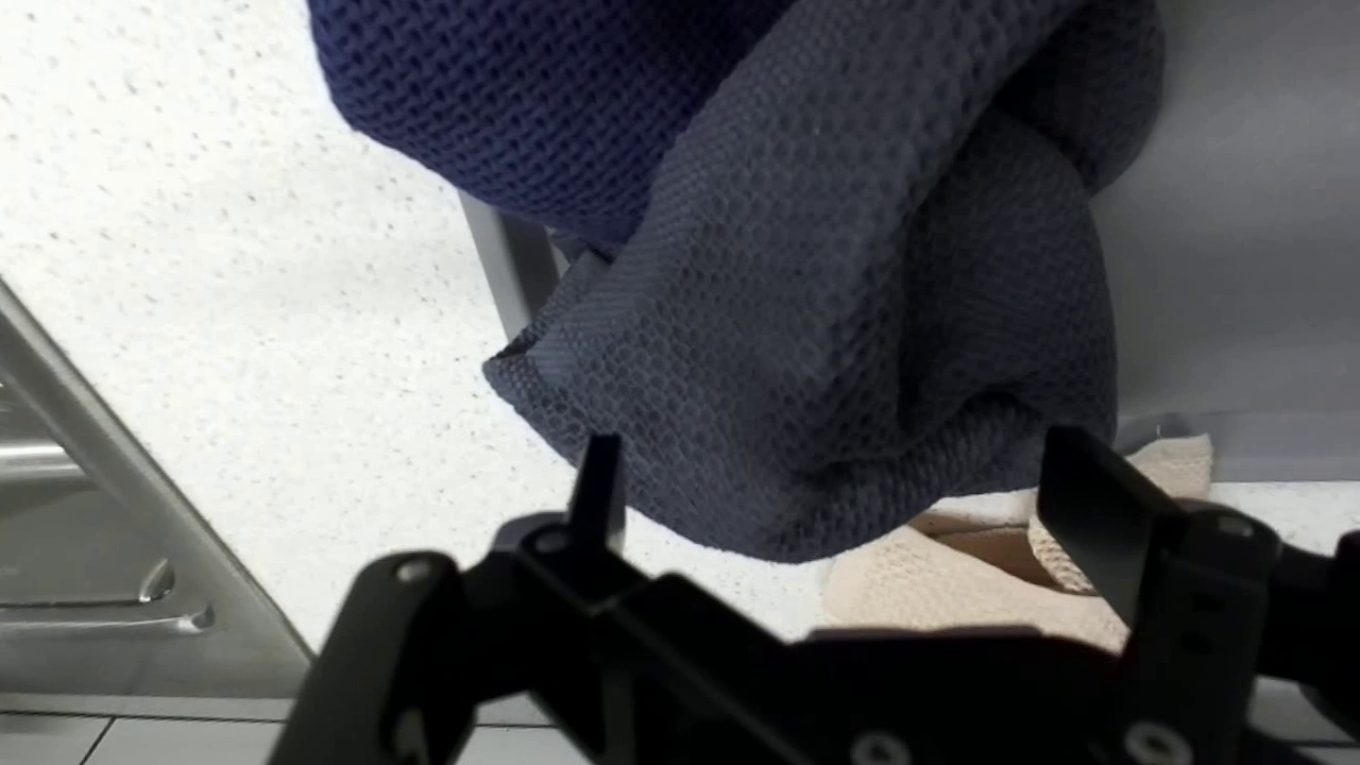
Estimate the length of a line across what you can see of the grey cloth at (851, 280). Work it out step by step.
Real size ≈ 15.5 cm
Edge pixels: (563, 280), (1104, 280)
Size in the image = 1104 − 563 = 541 px
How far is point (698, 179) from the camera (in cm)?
18.1
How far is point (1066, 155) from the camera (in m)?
0.194
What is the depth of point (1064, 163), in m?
0.187
